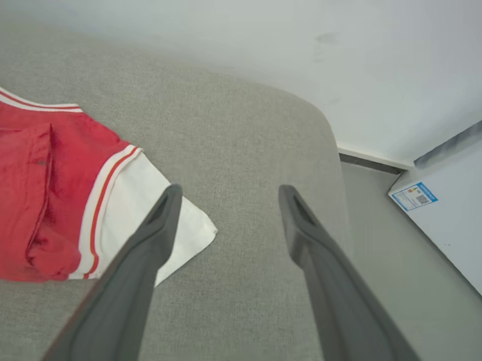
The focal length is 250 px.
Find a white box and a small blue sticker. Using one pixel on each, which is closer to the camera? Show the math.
White box: pixel (470, 225), depth ≈ 66.6 cm
Small blue sticker: pixel (413, 196), depth ≈ 74.8 cm
Compare the depths: 66.6 < 74.8
Closer: white box
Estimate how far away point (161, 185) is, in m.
0.268
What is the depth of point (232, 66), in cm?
58.3
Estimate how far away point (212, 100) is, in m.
0.358
